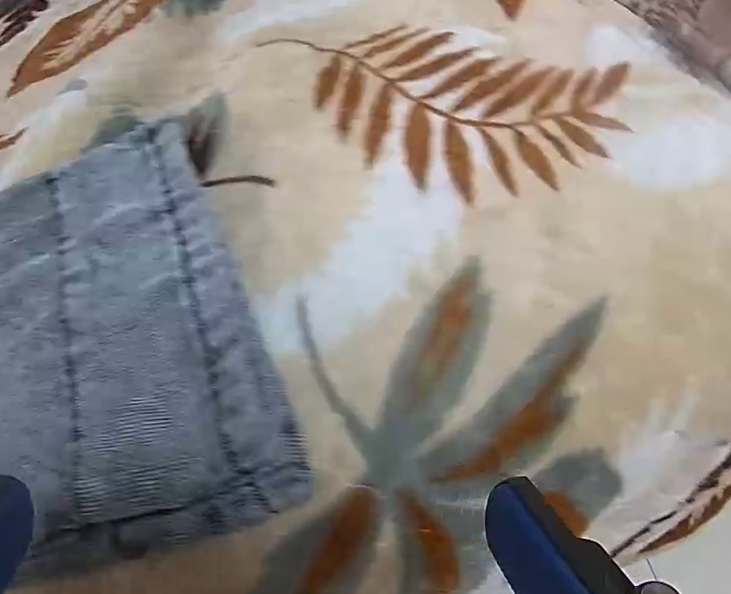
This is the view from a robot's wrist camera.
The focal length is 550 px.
[request] In this picture, how far from the camera is the spot at pixel (631, 424)? Roughly is fine.
[reply] 175 mm
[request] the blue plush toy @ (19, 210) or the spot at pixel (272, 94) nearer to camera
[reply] not in the image
